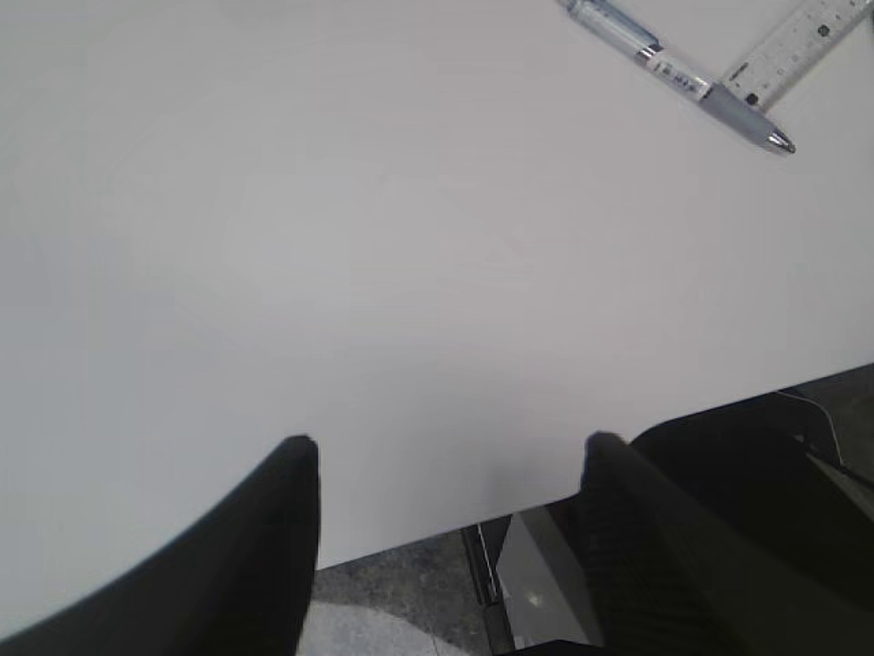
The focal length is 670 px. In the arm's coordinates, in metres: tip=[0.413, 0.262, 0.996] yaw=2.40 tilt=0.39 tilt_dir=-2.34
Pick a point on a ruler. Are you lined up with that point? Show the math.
Ruler: at (817, 26)
Where the gripper would land: (437, 378)
Error right in the picture ≈ 0.196 m
Error up in the picture ≈ 0.185 m
Picture right, in the arm's axes = (cos(yaw), sin(yaw)) = (cos(2.40), sin(2.40)) = (-0.737, 0.675)
Picture up, in the arm's axes = (-sin(yaw), cos(yaw)) = (-0.675, -0.737)
Move = error right × picture right + error up × picture up = 0.196 × (-0.737, 0.675) + 0.185 × (-0.675, -0.737) = (-0.269, -0.004) m
New position = tip + move = (0.413, 0.262) + (-0.269, -0.004) = (0.144, 0.258) m
Distance to move = √((-0.269)² + (-0.004)²) = 0.269 m
Lined up (within 0.02 m)? 0.269 ≥ 0.02, so no
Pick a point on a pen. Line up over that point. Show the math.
Pen: at (702, 92)
Where the gripper would land: (437, 378)
Error right in the picture ≈ 0.135 m
Error up in the picture ≈ 0.149 m
Picture right, in the arm's axes = (cos(yaw), sin(yaw)) = (cos(2.40), sin(2.40)) = (-0.737, 0.675)
Picture up, in the arm's axes = (-sin(yaw), cos(yaw)) = (-0.675, -0.737)
Move = error right × picture right + error up × picture up = 0.135 × (-0.737, 0.675) + 0.149 × (-0.675, -0.737) = (-0.200, -0.019) m
New position = tip + move = (0.413, 0.262) + (-0.200, -0.019) = (0.213, 0.243) m
Distance to move = √((-0.200)² + (-0.019)²) = 0.201 m
Lined up before moving (within 0.02 m)? 0.201 ≥ 0.02, so no
